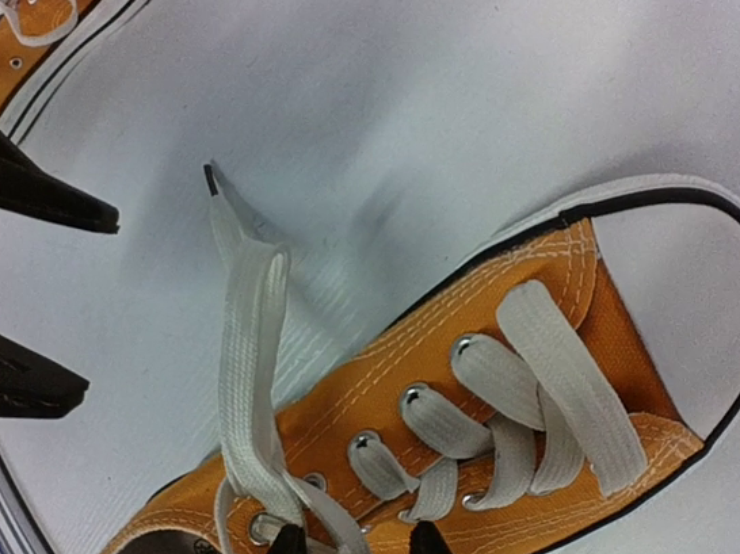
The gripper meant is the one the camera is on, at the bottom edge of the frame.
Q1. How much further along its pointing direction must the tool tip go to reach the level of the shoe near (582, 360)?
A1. 10 millimetres

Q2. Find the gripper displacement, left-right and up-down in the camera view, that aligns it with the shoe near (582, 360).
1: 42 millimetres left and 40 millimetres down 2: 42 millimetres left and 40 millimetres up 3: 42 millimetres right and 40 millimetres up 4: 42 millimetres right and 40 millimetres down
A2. 3: 42 millimetres right and 40 millimetres up

